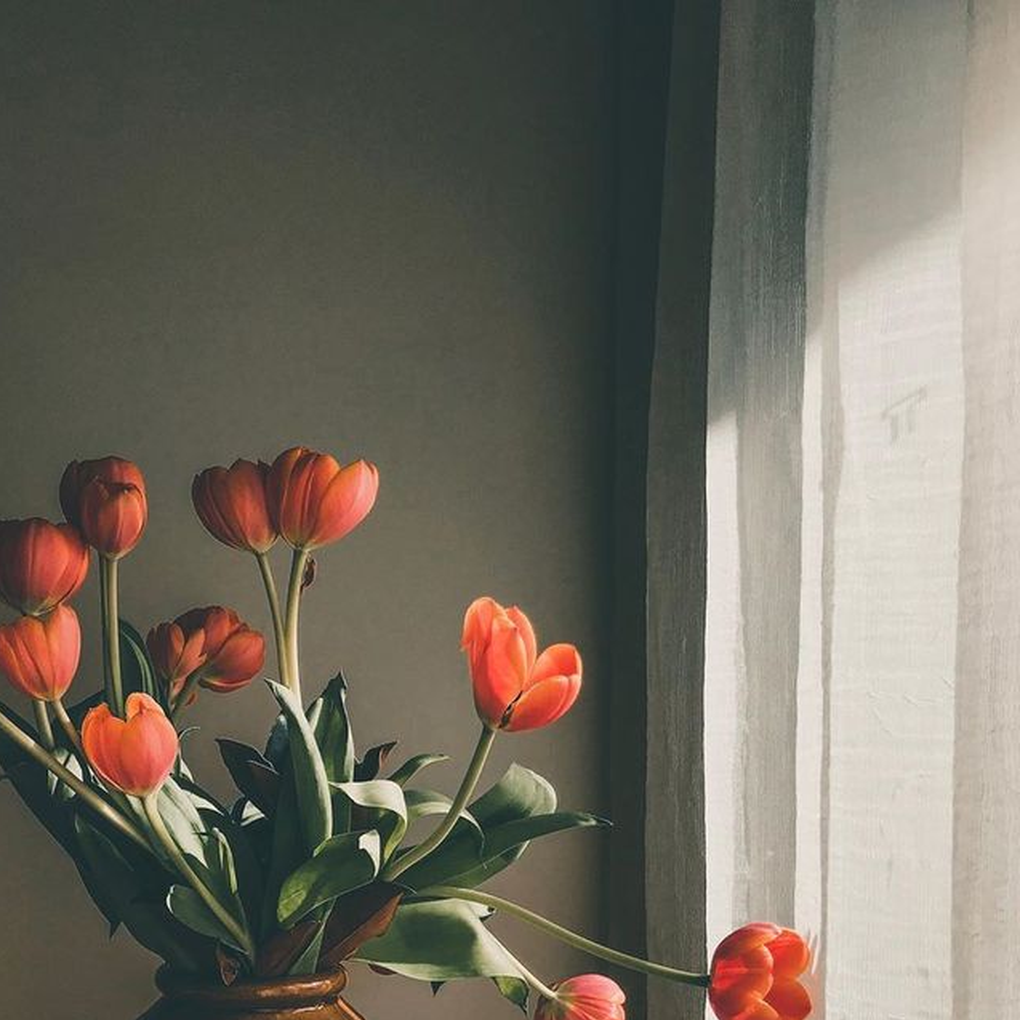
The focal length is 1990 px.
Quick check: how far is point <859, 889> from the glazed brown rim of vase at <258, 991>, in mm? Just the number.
436
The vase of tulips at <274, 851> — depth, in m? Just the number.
1.434
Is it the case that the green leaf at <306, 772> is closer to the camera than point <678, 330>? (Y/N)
Y
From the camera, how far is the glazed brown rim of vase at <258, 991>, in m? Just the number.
1.423
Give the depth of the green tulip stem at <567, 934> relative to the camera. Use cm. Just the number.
138.0
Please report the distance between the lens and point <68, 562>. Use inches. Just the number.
54.3
